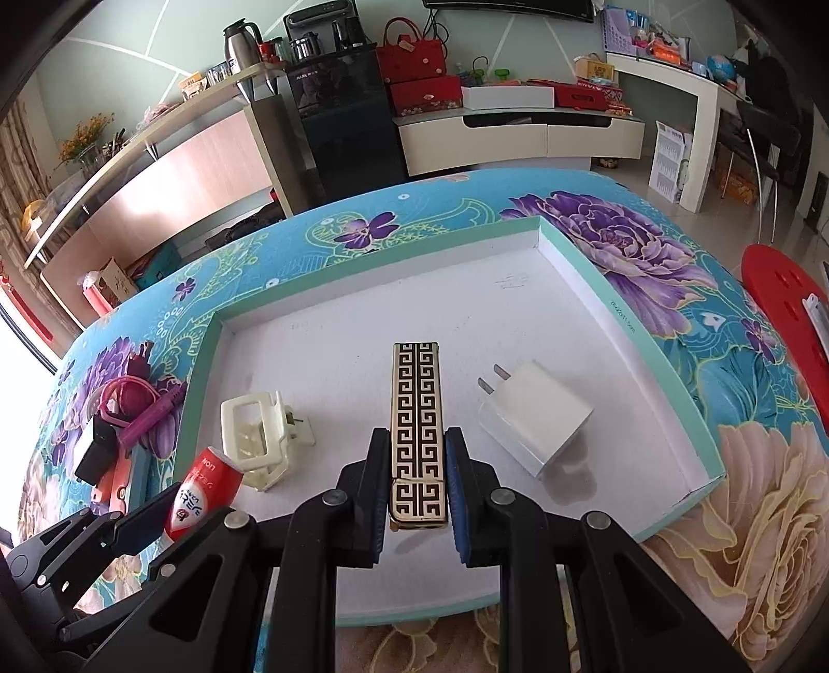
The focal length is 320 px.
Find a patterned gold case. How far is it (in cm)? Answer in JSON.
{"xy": [418, 489], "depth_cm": 9.9}
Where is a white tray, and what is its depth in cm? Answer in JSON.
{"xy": [493, 300], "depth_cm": 22.0}
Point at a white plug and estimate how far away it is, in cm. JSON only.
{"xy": [533, 417], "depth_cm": 13.6}
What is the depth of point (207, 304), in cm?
29.2
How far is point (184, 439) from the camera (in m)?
0.166
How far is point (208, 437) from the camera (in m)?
0.188
